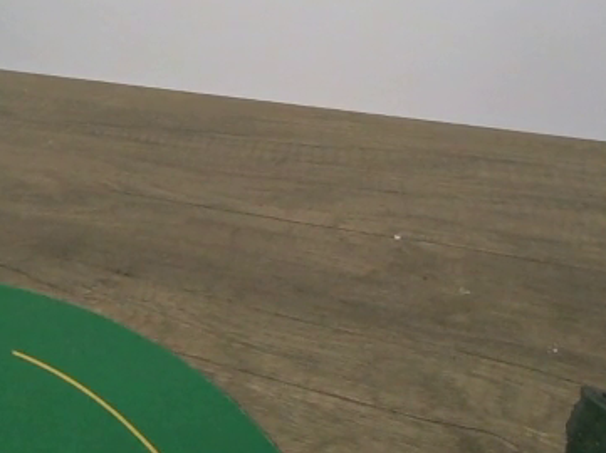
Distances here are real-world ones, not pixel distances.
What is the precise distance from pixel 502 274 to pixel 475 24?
20.0 cm

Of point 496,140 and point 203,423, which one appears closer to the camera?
point 203,423

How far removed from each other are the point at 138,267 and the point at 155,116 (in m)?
0.198

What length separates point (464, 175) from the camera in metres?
0.434

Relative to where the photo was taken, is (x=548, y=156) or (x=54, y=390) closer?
(x=54, y=390)

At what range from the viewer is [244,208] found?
1.293ft

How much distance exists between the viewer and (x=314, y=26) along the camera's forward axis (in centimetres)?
49.1

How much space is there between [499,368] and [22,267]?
0.241 m

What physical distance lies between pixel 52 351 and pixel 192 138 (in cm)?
22.6

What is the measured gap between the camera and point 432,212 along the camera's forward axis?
1.295ft

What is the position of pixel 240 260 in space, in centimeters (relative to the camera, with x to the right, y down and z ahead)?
(-3.4, 1.8, 34.9)

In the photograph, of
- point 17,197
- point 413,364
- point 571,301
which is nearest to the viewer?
point 413,364

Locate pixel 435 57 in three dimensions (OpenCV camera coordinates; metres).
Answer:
(0.096, -0.123, 0.479)

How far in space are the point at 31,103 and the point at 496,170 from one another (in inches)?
14.52

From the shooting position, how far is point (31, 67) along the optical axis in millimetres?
587

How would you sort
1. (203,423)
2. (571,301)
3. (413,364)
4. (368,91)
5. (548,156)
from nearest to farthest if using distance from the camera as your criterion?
1. (203,423)
2. (413,364)
3. (571,301)
4. (548,156)
5. (368,91)

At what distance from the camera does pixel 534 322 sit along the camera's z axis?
1.034 feet

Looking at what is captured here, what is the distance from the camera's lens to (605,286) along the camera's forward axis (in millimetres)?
340

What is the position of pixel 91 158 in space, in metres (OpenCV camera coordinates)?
(-0.148, -0.047, 0.446)

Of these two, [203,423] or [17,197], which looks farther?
[17,197]

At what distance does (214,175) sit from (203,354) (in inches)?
6.51

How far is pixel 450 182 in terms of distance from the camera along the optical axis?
427mm

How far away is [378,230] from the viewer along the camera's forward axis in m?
0.378
